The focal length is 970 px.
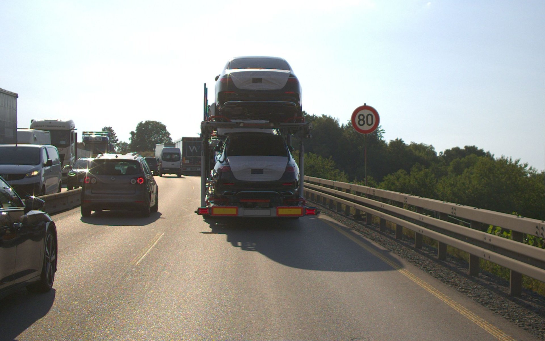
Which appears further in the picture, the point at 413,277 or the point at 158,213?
the point at 158,213

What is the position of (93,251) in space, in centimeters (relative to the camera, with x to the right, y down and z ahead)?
(-280, 132, 1537)

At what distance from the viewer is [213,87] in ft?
80.1

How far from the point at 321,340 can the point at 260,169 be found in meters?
11.9

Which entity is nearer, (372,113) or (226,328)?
(226,328)

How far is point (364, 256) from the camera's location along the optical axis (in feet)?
50.9

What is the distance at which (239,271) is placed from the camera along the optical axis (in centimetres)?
1327

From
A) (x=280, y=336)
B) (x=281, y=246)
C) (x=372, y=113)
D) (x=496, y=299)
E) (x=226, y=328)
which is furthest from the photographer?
(x=372, y=113)

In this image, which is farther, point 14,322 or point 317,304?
point 317,304

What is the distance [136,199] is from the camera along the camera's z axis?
2360 cm

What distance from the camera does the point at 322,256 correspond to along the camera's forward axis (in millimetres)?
15346

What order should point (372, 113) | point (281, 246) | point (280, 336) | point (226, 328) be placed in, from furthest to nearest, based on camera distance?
point (372, 113) → point (281, 246) → point (226, 328) → point (280, 336)

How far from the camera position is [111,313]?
9.50 metres

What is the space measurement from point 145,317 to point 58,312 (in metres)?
0.90

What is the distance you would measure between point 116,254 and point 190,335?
21.8 feet

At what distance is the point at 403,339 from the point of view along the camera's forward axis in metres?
8.41

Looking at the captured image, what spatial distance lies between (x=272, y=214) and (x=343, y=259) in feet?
17.7

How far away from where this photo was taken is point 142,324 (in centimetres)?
902

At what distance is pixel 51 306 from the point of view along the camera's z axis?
32.2ft

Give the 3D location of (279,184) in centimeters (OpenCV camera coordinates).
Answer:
(19, 36, 2011)

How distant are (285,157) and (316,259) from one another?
5822 millimetres

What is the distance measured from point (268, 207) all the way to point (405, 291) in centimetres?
1065

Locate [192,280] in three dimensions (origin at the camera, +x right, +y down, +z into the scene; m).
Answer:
(-0.98, 1.40, 12.11)
